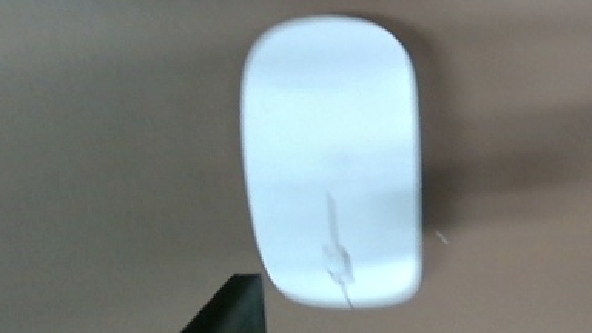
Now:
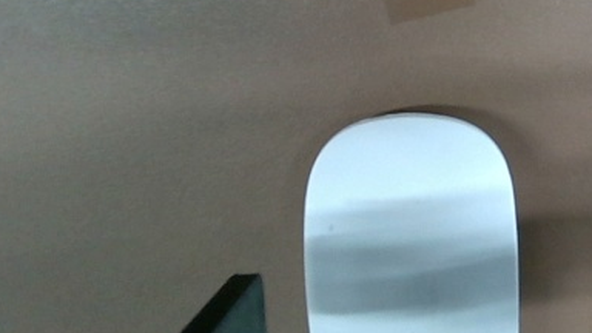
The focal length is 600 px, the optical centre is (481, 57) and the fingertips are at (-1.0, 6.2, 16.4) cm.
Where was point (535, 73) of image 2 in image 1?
out of view
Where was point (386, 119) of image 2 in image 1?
[312, 21]
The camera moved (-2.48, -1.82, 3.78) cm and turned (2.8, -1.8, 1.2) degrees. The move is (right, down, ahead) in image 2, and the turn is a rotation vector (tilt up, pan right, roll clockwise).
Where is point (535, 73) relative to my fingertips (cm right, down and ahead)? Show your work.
Same point in image 1: out of view, so can't triangulate
Depth: about 17.0 cm
Right of the camera = (x - centre x) * depth / focal length = (535 - 481) * 17.0 / 600 = 1.5 cm
Down from the camera = (y - centre y) * depth / focal length = (73 - 57) * 17.0 / 600 = 0.5 cm
From the fingertips = (right, down, depth) - fingertips = (1.5, 0.5, 17.0) - (-1.0, 6.2, 16.4) = (2.5, -5.7, 0.6) cm
If I closed now, would that point be between the fingertips? no
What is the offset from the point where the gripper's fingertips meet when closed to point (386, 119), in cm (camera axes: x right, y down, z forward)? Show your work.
Same point in image 1: (312, 21)
Lens distortion: small
Corrected for the turn = (312, 21) rotated by (-2.8, 1.8, -1.2) degrees = (332, 54)
Parallax in y = 54 - 119 = -65 px
Pixels from centre = 54 - 57 = -3 px
Depth = (focal length * move down - pixels from centre * move ahead) / parallax = (600 * (-1.82) - (-3) * 3.78) / (-65) = (-1092 - (-11.34)) / (-65) = -1080.66 / (-65) = 16.6 cm
Right of the camera = (x - centre x) * depth / focal length = (386 - 481) * 16.6 / 600 = -2.6 cm
Down from the camera = (y - centre y) * depth / focal length = (119 - 57) * 16.6 / 600 = 1.7 cm
From the fingertips = (right, down, depth) - fingertips = (-2.6, 1.7, 16.6) - (-1.0, 6.2, 16.4) = (-1.6, -4.5, 0.2) cm
If I closed now, would that point be between the fingertips? no
